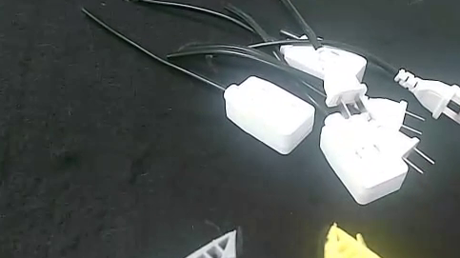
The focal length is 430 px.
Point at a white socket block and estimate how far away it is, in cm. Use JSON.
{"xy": [260, 108], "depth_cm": 25.4}
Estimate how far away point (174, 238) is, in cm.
22.2
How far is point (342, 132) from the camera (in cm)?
24.8
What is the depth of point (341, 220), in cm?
23.6
